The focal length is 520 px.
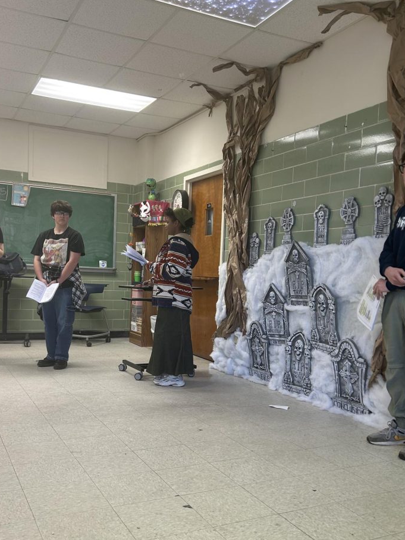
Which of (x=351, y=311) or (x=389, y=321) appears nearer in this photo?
(x=389, y=321)

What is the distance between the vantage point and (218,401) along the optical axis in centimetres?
368

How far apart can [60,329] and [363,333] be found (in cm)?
271

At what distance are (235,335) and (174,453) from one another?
2.35 metres

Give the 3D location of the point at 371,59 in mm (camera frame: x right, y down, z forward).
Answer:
(1129, -1403, 3600)

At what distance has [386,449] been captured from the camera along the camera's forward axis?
2.75 m

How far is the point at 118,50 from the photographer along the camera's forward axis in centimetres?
443

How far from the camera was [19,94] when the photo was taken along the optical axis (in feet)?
18.3

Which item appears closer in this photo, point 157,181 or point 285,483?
point 285,483

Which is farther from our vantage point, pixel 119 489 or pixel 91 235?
pixel 91 235

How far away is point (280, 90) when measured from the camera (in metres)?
4.51

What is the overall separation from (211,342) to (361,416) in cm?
244

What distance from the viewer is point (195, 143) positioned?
5861 millimetres

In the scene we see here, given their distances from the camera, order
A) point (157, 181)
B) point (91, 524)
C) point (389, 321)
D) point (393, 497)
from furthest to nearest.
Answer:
point (157, 181)
point (389, 321)
point (393, 497)
point (91, 524)

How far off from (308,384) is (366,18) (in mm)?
2587

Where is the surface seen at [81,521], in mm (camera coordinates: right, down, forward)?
(-429, 891, 1797)

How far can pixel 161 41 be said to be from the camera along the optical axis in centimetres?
423

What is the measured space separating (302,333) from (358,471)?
166 cm

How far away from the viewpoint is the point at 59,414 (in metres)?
3.18

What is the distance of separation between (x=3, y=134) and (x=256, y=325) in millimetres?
4086

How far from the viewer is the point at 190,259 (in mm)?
4119

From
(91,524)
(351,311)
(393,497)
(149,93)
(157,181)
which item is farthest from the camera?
(157,181)

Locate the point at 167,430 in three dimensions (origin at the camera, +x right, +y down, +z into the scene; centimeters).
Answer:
(-20, 91, 291)
